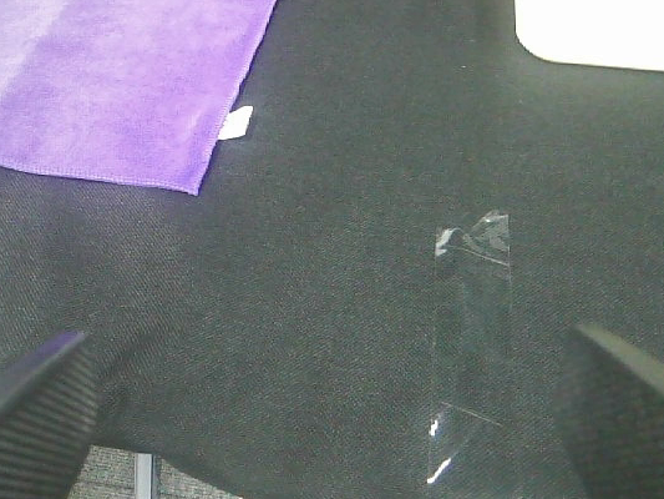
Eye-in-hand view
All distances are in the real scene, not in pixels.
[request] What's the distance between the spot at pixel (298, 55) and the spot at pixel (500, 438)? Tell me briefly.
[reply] Somewhere around 30.6cm.
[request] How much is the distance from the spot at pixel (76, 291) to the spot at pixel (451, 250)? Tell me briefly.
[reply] I'd say 22.6cm.
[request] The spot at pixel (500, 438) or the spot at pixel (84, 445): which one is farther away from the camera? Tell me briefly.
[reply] The spot at pixel (500, 438), it's more distant.
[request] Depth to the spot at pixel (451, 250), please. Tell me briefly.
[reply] Looks like 38.2cm.
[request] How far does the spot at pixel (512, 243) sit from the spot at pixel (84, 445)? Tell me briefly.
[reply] I'd say 31.2cm.
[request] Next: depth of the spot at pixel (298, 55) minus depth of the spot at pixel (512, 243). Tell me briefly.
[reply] My estimate is 8.8cm.
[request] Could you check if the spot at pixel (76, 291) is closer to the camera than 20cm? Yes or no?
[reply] no
